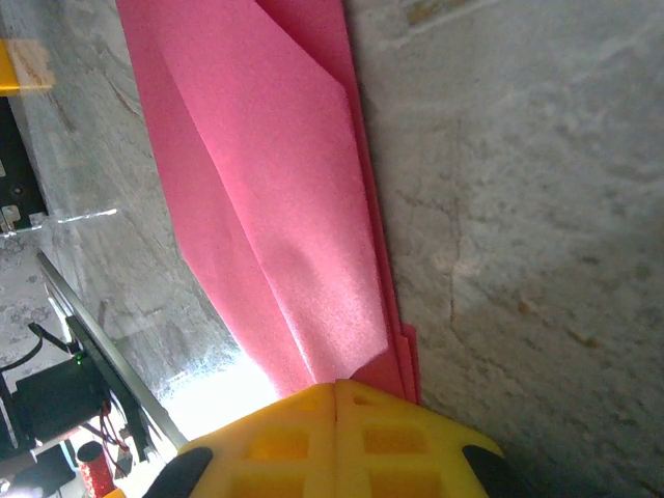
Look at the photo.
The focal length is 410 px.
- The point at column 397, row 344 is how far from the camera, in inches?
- About 3.0 inches.
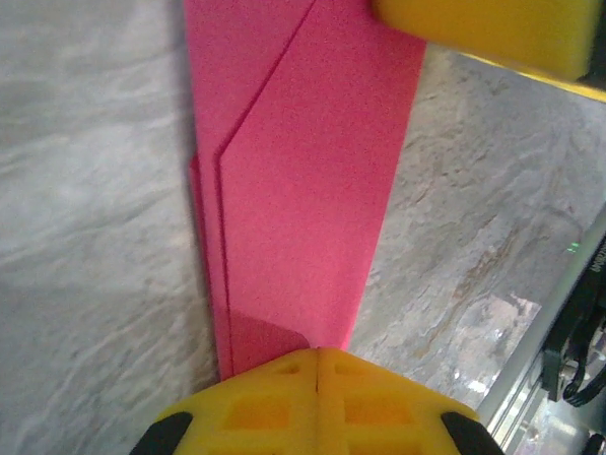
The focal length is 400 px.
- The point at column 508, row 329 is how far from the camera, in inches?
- About 7.6 inches.
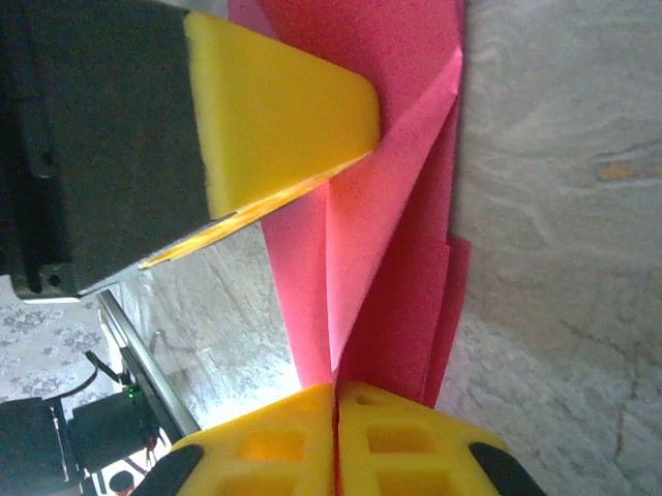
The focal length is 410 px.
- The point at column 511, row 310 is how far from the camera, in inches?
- About 2.9 inches.
